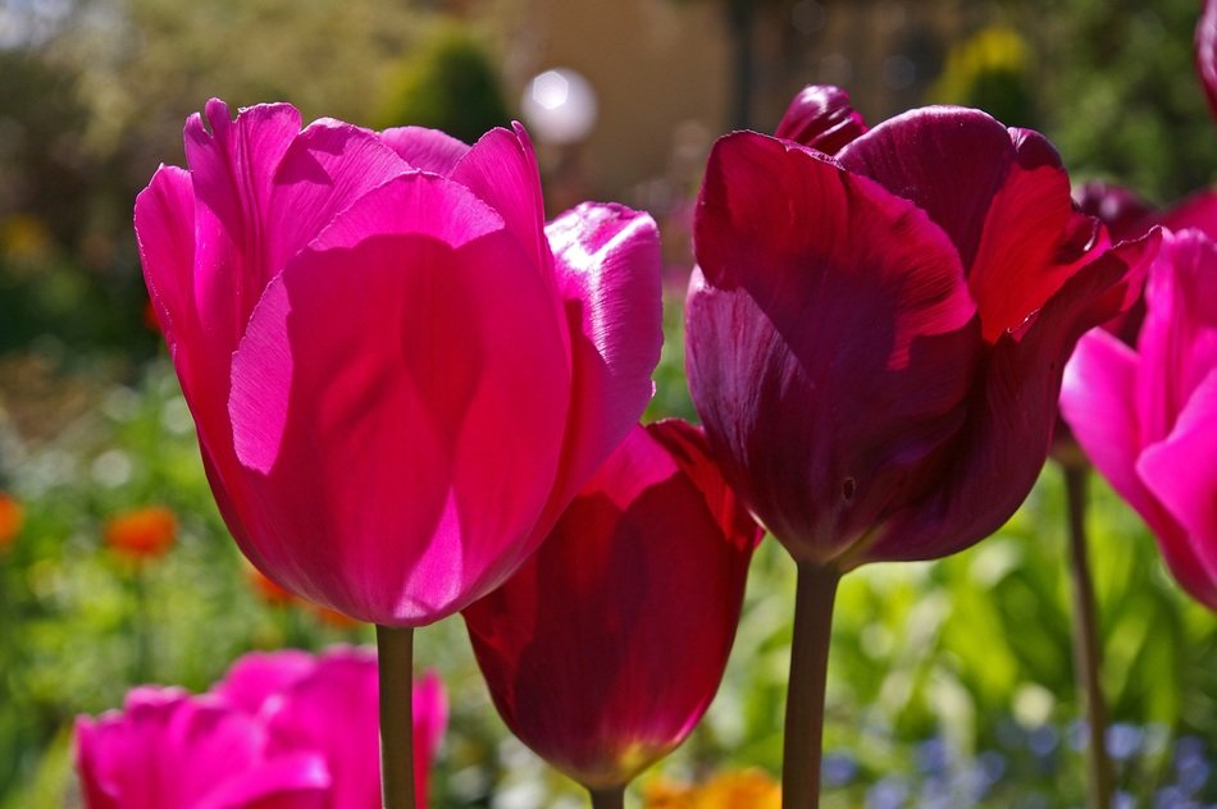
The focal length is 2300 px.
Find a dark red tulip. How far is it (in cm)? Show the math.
Location: (890, 327)
Opposite edges: (787, 545), (990, 119)
Size in pixels = sqrt((990 - 787)^2 + (545 - 119)^2) = 472 px
Real size: about 6.2 cm
Distance = focal length * real size / size in pixels = 2300 * 6.2 / 472 = 30.2 cm
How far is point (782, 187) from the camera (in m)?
0.30
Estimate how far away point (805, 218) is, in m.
0.30
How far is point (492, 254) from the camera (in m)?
0.30
